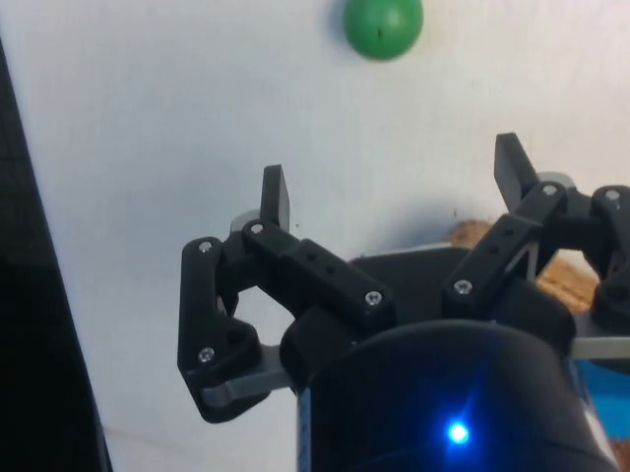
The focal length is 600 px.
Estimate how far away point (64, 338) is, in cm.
147.9
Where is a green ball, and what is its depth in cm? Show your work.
Pixel: (381, 29)
Edges: (345, 29), (420, 29)
Size in the image = 420 - 345 = 75 px
Actual size ≈ 4.0 cm
Distance = focal length · actual size / size in the image = 600 · 4.0 / 75 = 32.0 cm
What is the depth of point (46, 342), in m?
1.468
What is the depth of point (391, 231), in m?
0.440
